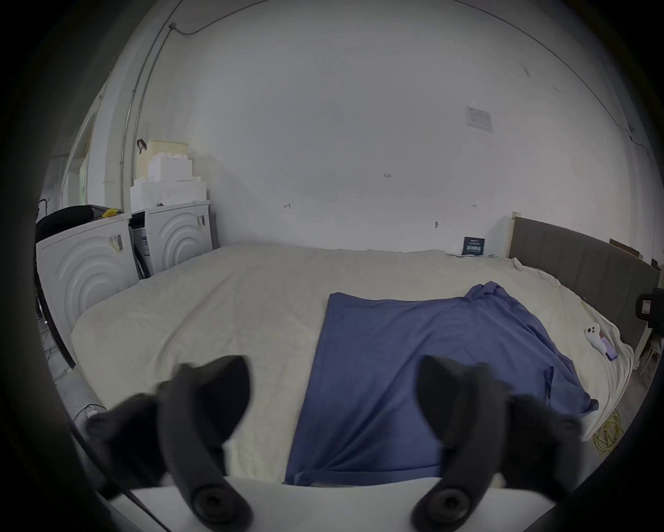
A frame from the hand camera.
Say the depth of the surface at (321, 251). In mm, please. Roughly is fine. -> 1095mm.
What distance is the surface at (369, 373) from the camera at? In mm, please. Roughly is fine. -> 310mm.
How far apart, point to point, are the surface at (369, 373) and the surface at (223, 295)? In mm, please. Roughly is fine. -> 492mm.
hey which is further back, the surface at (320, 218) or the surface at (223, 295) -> The surface at (320, 218).
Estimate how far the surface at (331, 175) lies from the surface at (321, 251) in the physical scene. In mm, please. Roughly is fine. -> 479mm.
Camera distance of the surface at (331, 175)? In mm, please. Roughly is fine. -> 1129mm.
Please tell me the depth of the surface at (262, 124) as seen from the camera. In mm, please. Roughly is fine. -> 1063mm.
